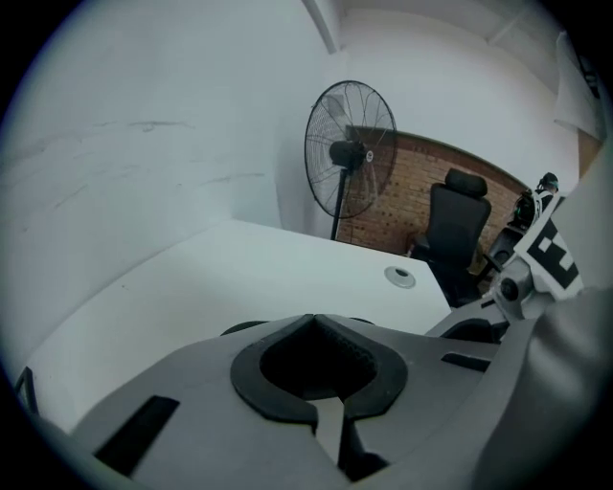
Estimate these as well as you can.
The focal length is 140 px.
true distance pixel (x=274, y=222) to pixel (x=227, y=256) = 469 millimeters
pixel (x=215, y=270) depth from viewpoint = 240 millimeters
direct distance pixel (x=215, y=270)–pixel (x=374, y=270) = 309 millimeters
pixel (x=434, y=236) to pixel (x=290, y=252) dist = 1013 millimeters
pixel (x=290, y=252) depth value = 318 millimeters
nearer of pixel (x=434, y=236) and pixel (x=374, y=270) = Pixel (x=374, y=270)
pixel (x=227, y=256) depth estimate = 279 millimeters
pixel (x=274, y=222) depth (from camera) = 727 millimeters
